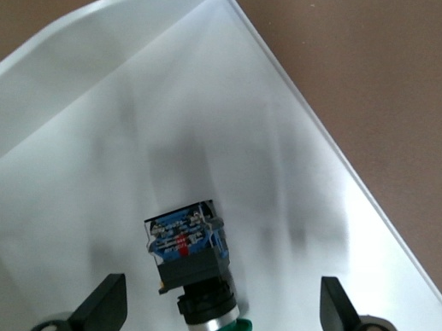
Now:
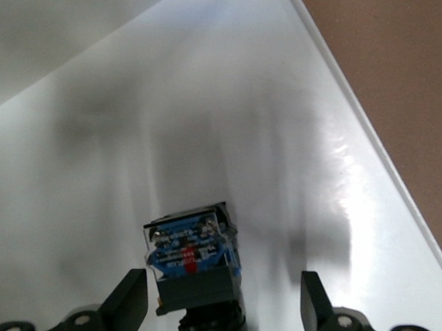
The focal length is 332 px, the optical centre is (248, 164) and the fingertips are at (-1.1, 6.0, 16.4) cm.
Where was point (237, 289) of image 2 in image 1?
[224, 268]
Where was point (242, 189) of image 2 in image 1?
[226, 189]
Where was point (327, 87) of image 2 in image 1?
[290, 103]
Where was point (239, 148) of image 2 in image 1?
[222, 157]
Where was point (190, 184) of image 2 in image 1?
[184, 190]
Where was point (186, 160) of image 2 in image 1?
[179, 170]
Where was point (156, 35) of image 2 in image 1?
[144, 72]
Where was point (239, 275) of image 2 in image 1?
[226, 258]
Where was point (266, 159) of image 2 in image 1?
[245, 165]
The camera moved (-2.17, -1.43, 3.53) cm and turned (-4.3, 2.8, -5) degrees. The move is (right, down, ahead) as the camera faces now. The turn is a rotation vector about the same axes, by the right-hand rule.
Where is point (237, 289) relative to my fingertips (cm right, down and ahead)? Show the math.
Match in image 1: (224, 268)
Lens distortion: small
With the camera's turn undone = (224, 268) rotated by (4.3, -2.8, 5) degrees = (200, 239)
Parallax in y = 239 - 289 = -50 px
Pixels from centre = 239 - 164 = 75 px
Depth = (focal length * move down - pixels from centre * move ahead) / parallax = (332 * (-1.43) - 75 * 3.53) / (-50) = (-474.76 - 264.75) / (-50) = -739.51 / (-50) = 14.8 cm
Right of the camera = (x - centre x) * depth / focal length = (237 - 248) * 14.8 / 332 = -0.5 cm
Down from the camera = (y - centre y) * depth / focal length = (289 - 164) * 14.8 / 332 = 5.6 cm
From the fingertips = (right, down, depth) - fingertips = (-0.5, 5.6, 14.8) - (-1.1, 6.0, 16.4) = (0.6, -0.4, -1.6) cm
If I closed now, would that point be between the fingertips? yes
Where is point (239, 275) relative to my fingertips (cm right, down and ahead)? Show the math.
Match in image 1: (226, 258)
Lens distortion: small
With the camera's turn undone = (226, 258) rotated by (4.3, -2.8, 5) degrees = (203, 229)
Parallax in y = 229 - 275 = -46 px
Pixels from centre = 229 - 164 = 65 px
Depth = (focal length * move down - pixels from centre * move ahead) / parallax = (332 * (-1.43) - 65 * 3.53) / (-46) = (-474.76 - 229.45) / (-46) = -704.21 / (-46) = 15.3 cm
Right of the camera = (x - centre x) * depth / focal length = (239 - 248) * 15.3 / 332 = -0.4 cm
Down from the camera = (y - centre y) * depth / focal length = (275 - 164) * 15.3 / 332 = 5.1 cm
From the fingertips = (right, down, depth) - fingertips = (-0.4, 5.1, 15.3) - (-1.1, 6.0, 16.4) = (0.7, -0.9, -1.1) cm
If I closed now, would that point be between the fingertips? yes
